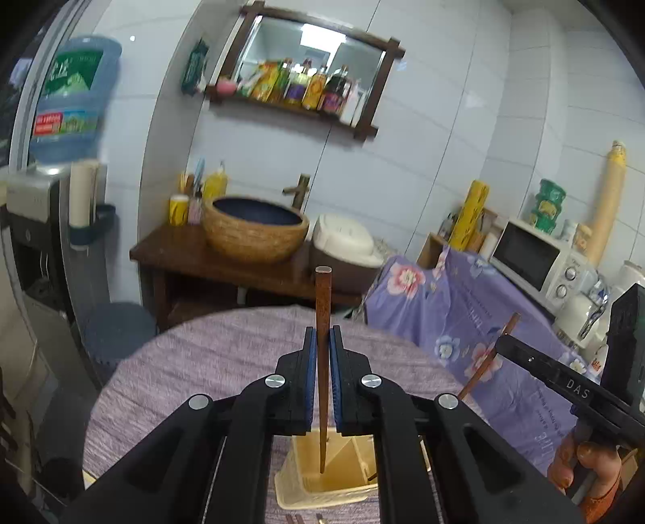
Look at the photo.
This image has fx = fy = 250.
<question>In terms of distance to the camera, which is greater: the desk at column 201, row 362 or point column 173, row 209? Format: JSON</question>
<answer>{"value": "point column 173, row 209"}</answer>
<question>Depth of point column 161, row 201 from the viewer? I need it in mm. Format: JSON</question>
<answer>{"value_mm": 769}</answer>
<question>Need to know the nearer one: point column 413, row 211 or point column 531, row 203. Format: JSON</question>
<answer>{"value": "point column 531, row 203"}</answer>
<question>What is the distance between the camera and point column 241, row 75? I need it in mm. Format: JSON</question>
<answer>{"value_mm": 786}</answer>
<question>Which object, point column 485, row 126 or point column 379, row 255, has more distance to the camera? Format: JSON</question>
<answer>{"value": "point column 485, row 126"}</answer>
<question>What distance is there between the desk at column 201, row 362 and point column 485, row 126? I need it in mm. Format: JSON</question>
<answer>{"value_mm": 1634}</answer>
